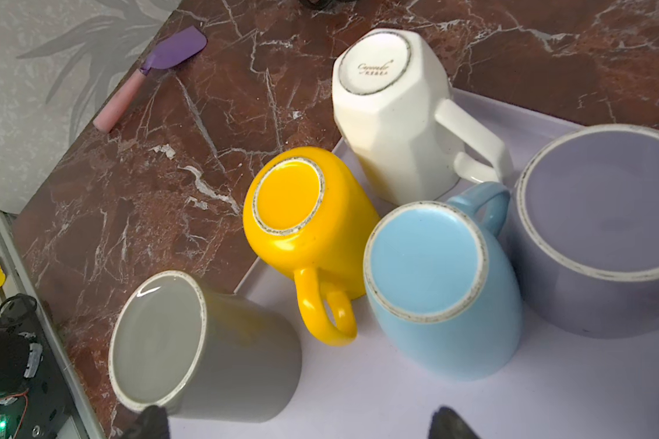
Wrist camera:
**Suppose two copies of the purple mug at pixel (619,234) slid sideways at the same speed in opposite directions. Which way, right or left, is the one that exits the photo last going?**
left

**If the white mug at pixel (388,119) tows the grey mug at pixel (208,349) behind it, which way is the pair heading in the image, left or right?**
right

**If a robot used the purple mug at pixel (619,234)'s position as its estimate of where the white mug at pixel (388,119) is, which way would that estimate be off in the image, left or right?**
right

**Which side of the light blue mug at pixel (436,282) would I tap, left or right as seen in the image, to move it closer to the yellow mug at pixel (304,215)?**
right

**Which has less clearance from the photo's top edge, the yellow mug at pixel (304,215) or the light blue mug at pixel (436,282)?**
the yellow mug

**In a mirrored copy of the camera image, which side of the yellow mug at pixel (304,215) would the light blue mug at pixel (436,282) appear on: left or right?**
left

